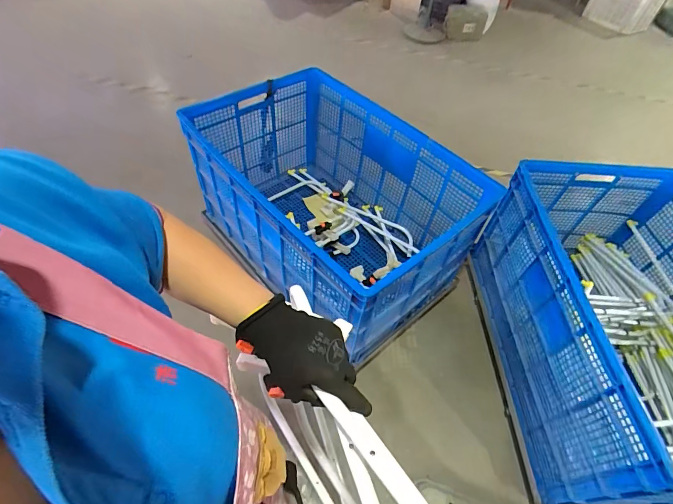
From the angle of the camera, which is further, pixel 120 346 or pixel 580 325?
pixel 580 325

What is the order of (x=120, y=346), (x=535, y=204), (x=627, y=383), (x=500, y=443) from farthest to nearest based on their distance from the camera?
(x=500, y=443) > (x=535, y=204) > (x=627, y=383) > (x=120, y=346)

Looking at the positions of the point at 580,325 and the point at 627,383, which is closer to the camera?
the point at 627,383

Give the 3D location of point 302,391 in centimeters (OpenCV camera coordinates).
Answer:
(-3.6, 14.6, 38.5)

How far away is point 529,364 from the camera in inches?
49.88

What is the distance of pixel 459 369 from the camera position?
1553 millimetres

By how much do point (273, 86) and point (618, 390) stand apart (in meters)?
1.518

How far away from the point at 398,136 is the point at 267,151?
68.2 centimetres

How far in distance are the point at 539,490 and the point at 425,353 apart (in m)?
0.600

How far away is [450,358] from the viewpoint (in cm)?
158.5

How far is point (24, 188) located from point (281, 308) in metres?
0.243

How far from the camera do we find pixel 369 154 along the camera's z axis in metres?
1.671

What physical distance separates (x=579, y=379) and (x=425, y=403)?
2.080 ft

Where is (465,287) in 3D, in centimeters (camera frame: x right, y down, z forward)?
(59.7, 16.3, 168.0)

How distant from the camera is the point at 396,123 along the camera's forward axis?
144.0cm

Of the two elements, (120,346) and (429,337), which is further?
(429,337)

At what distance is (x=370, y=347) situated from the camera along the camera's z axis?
134.0 centimetres

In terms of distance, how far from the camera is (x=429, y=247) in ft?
3.330

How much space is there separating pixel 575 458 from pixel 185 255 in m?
1.212

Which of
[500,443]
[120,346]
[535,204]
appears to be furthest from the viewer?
[500,443]

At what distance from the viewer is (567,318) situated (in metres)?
1.056

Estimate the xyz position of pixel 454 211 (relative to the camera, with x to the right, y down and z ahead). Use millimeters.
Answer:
(464, -161, 1426)

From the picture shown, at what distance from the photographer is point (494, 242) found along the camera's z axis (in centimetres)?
160.3
